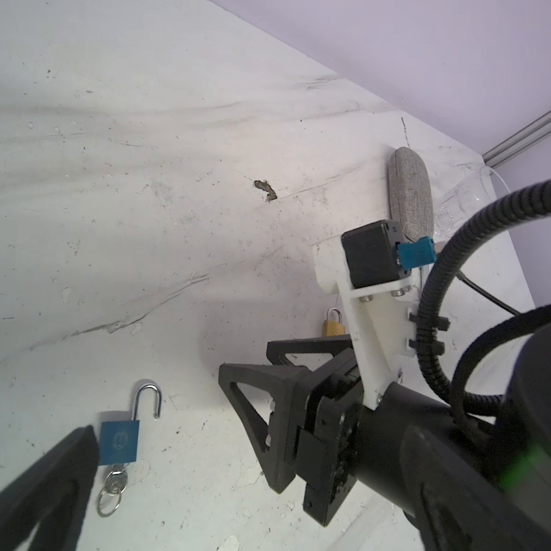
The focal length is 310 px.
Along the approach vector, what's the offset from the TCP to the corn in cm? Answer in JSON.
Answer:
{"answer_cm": null}
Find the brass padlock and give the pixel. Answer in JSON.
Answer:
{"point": [334, 326]}
